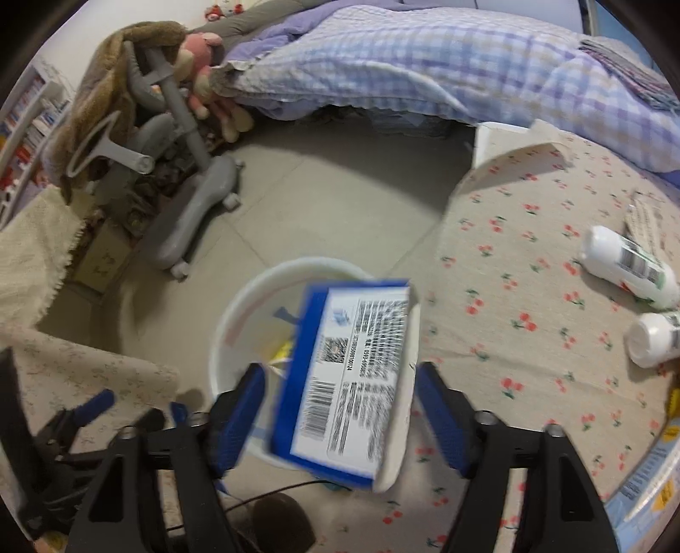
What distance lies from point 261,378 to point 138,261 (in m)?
1.474

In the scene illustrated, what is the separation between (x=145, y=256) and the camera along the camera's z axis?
0.848 metres

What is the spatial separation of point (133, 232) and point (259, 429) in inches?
60.01

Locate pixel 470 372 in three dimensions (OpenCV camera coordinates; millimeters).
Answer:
(83, 47, 151)

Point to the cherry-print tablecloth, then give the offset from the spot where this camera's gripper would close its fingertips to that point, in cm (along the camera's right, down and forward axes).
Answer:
(531, 298), offset (13.3, -3.8, 2.1)

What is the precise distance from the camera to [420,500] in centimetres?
12.4

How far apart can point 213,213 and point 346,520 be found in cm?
110.4

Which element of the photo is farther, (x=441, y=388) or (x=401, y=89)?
(x=401, y=89)

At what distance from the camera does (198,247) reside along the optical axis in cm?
88.0

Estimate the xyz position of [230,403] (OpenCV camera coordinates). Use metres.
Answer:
(-0.039, 0.036, 0.081)

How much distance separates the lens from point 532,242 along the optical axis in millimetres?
166

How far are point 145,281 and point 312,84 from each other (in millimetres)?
1057

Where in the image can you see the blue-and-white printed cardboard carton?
(347, 379)

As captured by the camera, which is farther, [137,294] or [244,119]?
[244,119]

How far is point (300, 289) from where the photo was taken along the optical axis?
0.275 metres

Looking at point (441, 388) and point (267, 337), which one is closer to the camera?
point (441, 388)

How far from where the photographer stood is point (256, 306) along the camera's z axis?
0.262 metres

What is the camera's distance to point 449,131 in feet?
2.300

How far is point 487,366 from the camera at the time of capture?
0.483 ft
